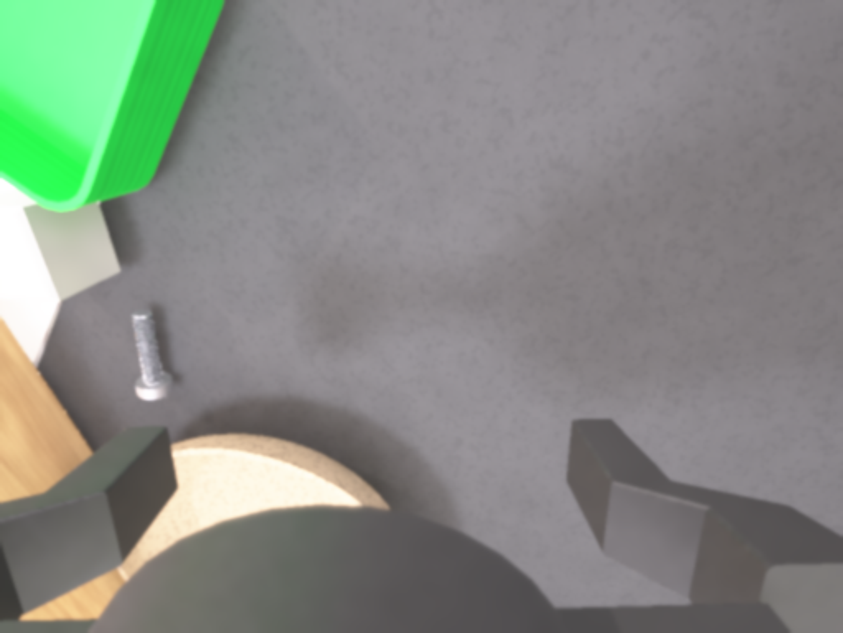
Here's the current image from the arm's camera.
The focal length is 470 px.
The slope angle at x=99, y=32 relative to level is 0 degrees.
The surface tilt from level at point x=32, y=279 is 1 degree.
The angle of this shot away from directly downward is 28 degrees.
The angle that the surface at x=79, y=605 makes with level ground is 90 degrees.
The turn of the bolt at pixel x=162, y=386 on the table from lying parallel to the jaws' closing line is 83 degrees.
